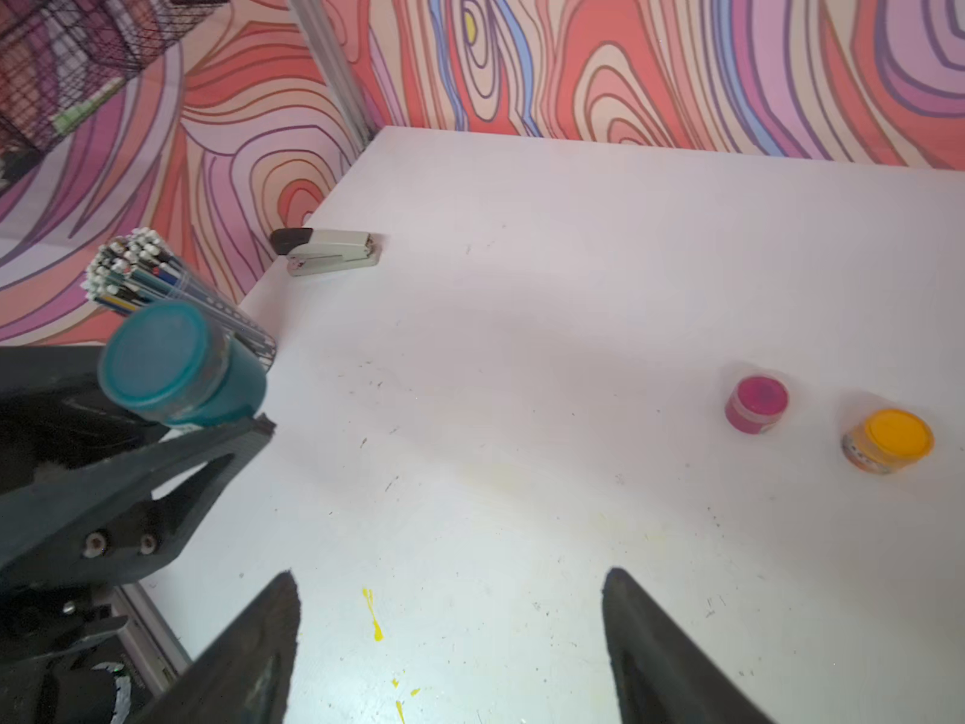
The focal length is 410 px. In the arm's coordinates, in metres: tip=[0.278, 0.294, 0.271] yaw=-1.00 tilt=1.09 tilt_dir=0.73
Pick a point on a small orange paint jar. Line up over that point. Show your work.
Small orange paint jar: at (886, 441)
Going straight down, the gripper lands at: (551, 639)
Offset right in the image ≈ 0.232 m
Offset up in the image ≈ 0.101 m
Image right, in the arm's axes = (cos(yaw), sin(yaw)) = (cos(-1.00), sin(-1.00)) = (0.540, -0.841)
Image up, in the arm's axes = (-sin(yaw), cos(yaw)) = (0.841, 0.540)
Move = offset right * image right + offset up * image up = 0.232 * (0.540, -0.841) + 0.101 * (0.841, 0.540) = (0.210, -0.141) m
Goal = tip + move = (0.278, 0.294) + (0.210, -0.141) = (0.488, 0.153) m
Length of the move = sqrt(0.210^2 + (-0.141)^2) = 0.253 m
Already lined up (within 0.02 m)? 0.253 >= 0.02, so no
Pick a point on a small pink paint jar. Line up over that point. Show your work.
Small pink paint jar: at (756, 404)
Going straight down, the gripper lands at: (551, 639)
Offset right in the image ≈ 0.170 m
Offset up in the image ≈ 0.136 m
Image right, in the arm's axes = (cos(yaw), sin(yaw)) = (cos(-1.00), sin(-1.00)) = (0.540, -0.841)
Image up, in the arm's axes = (-sin(yaw), cos(yaw)) = (0.841, 0.540)
Move = offset right * image right + offset up * image up = 0.170 * (0.540, -0.841) + 0.136 * (0.841, 0.540) = (0.206, -0.070) m
Goal = tip + move = (0.278, 0.294) + (0.206, -0.070) = (0.484, 0.224) m
Length of the move = sqrt(0.206^2 + (-0.070)^2) = 0.218 m
Already lined up (within 0.02 m)? 0.218 >= 0.02, so no
